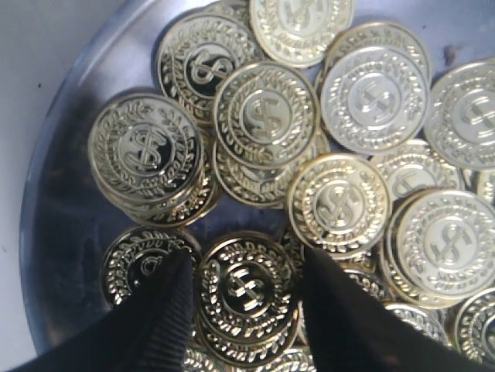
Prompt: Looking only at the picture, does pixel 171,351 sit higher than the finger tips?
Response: No.

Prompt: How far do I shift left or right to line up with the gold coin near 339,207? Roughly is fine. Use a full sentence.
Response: The sideways correction needed to align the end effector with the gold coin near 339,207 is 3 cm right.

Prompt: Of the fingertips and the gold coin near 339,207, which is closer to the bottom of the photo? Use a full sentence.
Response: The fingertips are nearer the bottom of the photo than the gold coin near 339,207.

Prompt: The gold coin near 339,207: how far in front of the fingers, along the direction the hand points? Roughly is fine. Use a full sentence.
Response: Only counting the approach direction, the gold coin near 339,207 is forward of the fingertip plane by 1 cm.

